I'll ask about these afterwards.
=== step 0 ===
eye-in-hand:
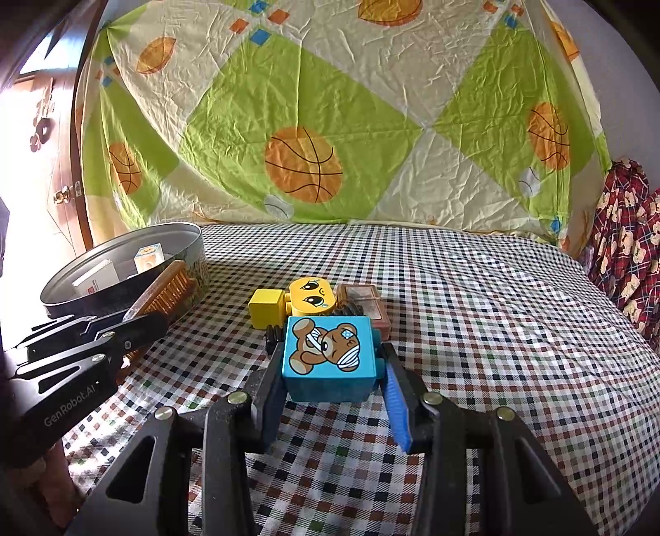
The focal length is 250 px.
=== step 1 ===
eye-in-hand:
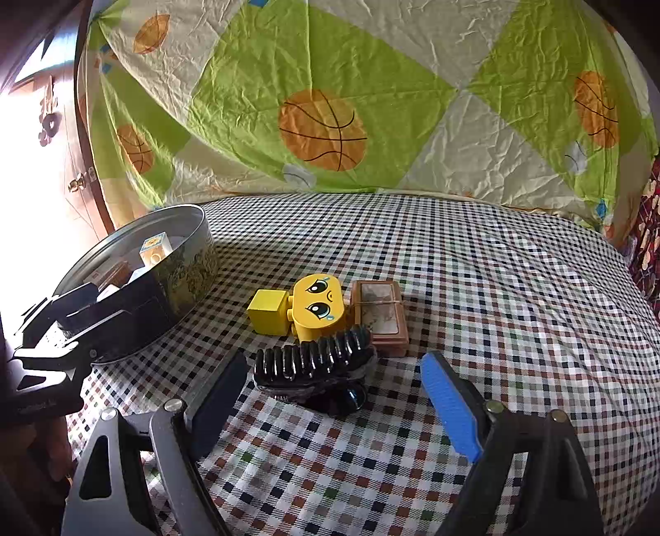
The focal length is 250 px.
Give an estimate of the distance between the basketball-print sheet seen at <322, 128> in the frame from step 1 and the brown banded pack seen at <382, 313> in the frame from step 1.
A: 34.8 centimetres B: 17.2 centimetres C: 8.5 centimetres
A
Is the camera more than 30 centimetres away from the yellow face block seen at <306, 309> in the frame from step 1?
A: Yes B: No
B
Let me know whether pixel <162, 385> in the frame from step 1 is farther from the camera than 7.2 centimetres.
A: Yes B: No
A
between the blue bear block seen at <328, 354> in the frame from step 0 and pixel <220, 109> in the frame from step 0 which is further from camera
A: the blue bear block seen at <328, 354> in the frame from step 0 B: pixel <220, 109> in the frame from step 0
B
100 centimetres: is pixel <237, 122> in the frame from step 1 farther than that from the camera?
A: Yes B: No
B
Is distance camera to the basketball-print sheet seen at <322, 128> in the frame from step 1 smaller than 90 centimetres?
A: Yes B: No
A
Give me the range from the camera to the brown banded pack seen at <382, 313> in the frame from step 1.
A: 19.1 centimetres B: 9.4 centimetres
A
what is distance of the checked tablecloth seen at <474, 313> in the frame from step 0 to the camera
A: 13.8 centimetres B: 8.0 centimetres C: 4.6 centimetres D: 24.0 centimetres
D
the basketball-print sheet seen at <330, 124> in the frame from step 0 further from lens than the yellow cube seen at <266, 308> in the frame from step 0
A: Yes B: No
A
